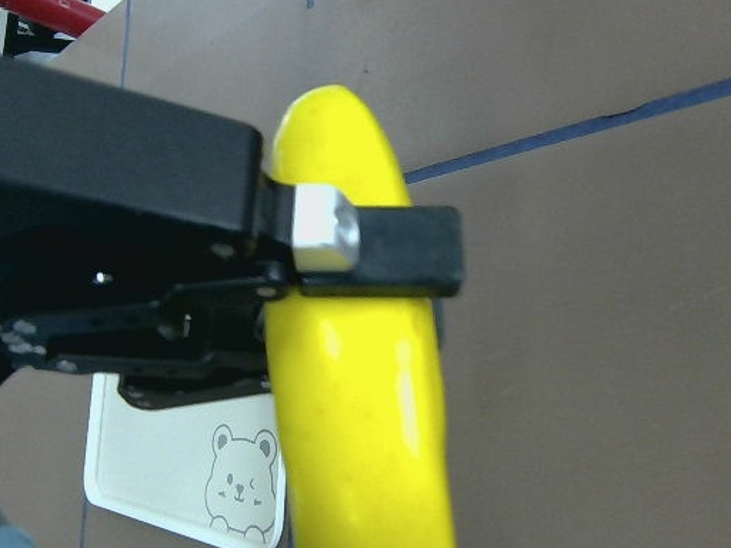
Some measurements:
| lens-to-surface at (10,261) distance | 144 millimeters |
| the banana at pixel (363,447) depth estimate | 135 millimeters |
| farther from lens, the surface at (104,44) or the surface at (227,20) | the surface at (104,44) |
| the banana at pixel (363,447) / the surface at (106,93) distance | 86 millimeters |
